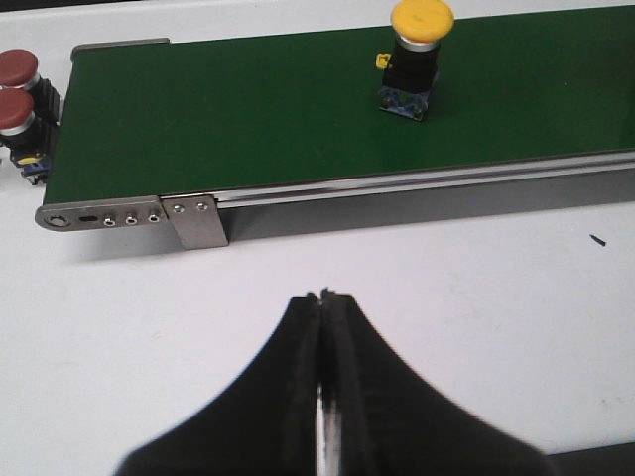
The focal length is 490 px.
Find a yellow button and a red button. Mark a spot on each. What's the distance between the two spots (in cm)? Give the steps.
Yellow button: at (422, 20), depth ~ 30.6 cm
Red button: at (18, 63), depth ~ 37.6 cm
Offset across the image ~ 29.5 cm
Depth offset = 37.6 - 30.6 = 7.0 cm
Total distance = sqrt(offset across the image**2 + depth offset**2) = sqrt(29.5**2 + 7.0**2) = 30.3 cm
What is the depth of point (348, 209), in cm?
39.8
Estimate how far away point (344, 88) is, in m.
0.371
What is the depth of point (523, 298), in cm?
35.5
